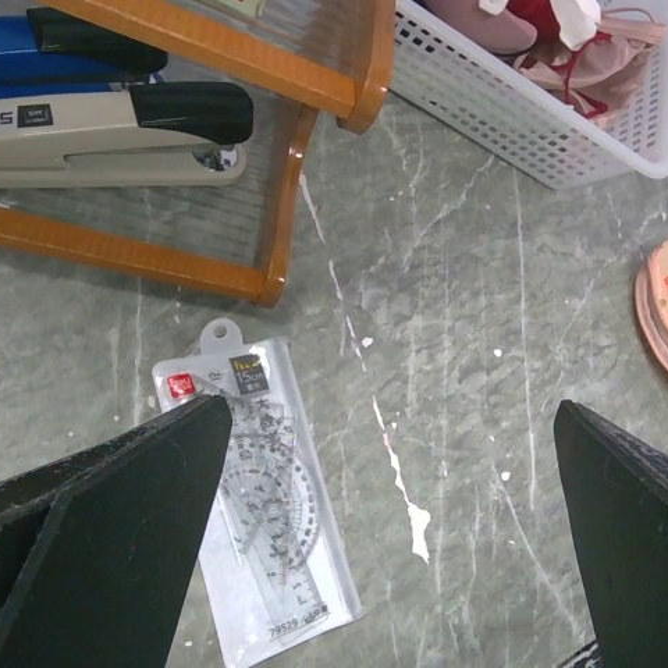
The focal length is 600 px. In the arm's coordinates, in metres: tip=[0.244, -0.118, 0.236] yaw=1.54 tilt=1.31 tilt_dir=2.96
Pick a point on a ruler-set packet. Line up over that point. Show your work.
Ruler-set packet: pixel (258, 501)
Going straight down, the gripper lands at: (209, 500)
Error right in the image ≈ 0.028 m
Error up in the image ≈ 0.002 m
Image right, in the arm's axes = (cos(yaw), sin(yaw)) = (cos(1.54), sin(1.54)) = (0.031, 1.000)
Image up, in the arm's axes = (-sin(yaw), cos(yaw)) = (-1.000, 0.031)
Move = error right · image right + error up · image up = 0.028 · (0.031, 1.000) + 0.002 · (-1.000, 0.031) = (-0.001, 0.028) m
New position = tip + move = (0.244, -0.118) + (-0.001, 0.028) = (0.243, -0.090) m
Length of the move = √((-0.001)² + 0.028²) = 0.028 m
Lined up already (within 0.02 m)? 0.028 ≥ 0.02, so no
